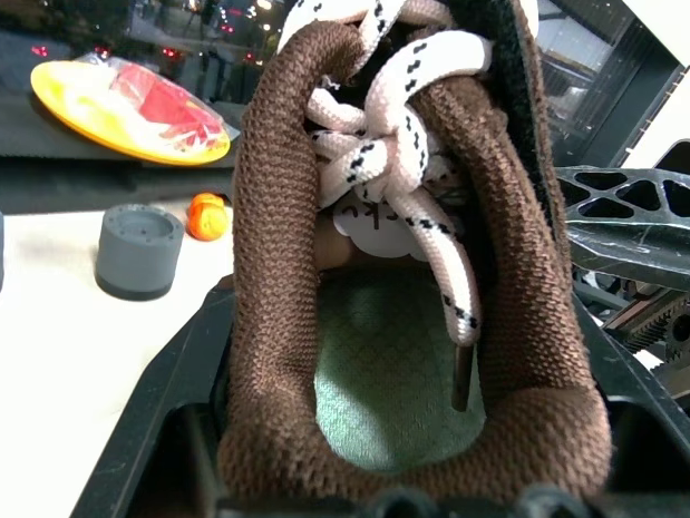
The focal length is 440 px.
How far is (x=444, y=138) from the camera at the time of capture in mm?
60

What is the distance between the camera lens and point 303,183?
6.1 cm

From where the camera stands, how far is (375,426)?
8.6 cm

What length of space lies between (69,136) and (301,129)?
384mm

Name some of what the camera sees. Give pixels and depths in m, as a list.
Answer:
- grey cylinder (142, 251): 0.323 m

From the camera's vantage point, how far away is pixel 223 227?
1.541 ft

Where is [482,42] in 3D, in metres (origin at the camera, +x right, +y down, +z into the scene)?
(0.019, -0.030, 0.060)

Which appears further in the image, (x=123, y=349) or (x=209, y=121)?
(x=209, y=121)

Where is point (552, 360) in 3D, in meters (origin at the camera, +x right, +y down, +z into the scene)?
(0.027, 0.013, 0.057)

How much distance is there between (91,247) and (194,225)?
0.106 m

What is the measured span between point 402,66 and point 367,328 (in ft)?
0.172

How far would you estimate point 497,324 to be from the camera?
2.38 inches

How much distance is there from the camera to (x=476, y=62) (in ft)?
0.197

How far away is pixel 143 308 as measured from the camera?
1.113 feet

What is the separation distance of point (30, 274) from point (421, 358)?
0.339 meters

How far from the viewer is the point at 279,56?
0.197ft

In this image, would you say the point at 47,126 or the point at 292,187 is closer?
the point at 292,187

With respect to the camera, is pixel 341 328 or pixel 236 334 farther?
pixel 341 328
